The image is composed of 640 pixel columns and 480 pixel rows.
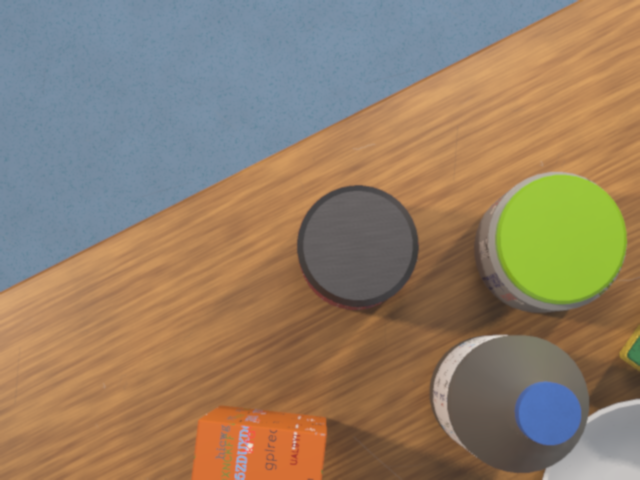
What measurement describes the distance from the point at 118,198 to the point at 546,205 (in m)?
1.038

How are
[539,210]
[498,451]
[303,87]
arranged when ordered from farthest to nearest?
[303,87] → [539,210] → [498,451]

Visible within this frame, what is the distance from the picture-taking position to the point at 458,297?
1.079m

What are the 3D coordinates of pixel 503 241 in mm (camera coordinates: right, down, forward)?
(110, 1, 964)

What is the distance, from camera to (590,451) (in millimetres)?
1061

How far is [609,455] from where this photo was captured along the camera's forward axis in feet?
3.503

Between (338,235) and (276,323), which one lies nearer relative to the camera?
(338,235)

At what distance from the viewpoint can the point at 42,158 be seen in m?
1.935

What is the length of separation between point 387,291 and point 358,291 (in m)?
0.017

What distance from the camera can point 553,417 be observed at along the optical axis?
774mm

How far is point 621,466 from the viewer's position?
106.8 cm

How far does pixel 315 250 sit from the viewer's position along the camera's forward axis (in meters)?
0.971

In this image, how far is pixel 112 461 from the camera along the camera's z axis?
1.072m

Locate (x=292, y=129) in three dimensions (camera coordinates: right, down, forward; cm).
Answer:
(-3.3, -13.3, 193.7)

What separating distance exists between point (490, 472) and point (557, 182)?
0.219 metres

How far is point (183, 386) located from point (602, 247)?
29.8cm

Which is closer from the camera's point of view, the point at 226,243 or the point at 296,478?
the point at 296,478
